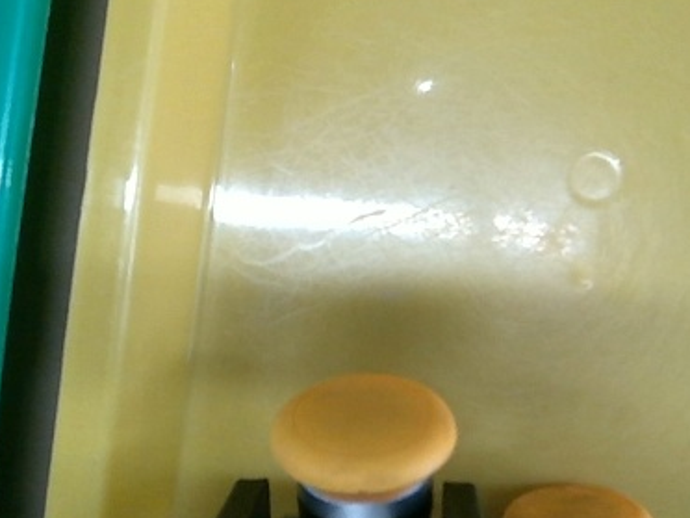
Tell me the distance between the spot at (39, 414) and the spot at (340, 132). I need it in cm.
12
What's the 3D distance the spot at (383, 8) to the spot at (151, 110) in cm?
7
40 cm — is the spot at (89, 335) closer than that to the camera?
Yes
